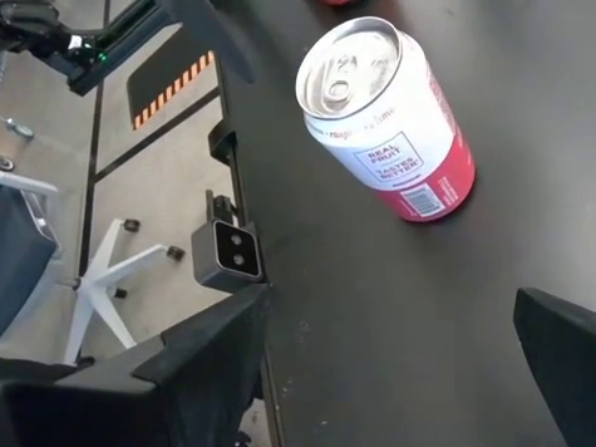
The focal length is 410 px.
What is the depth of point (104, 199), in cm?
212.0
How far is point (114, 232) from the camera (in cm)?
181.8
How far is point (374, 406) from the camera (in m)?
0.250
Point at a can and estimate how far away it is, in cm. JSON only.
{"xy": [384, 119], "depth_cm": 18.0}
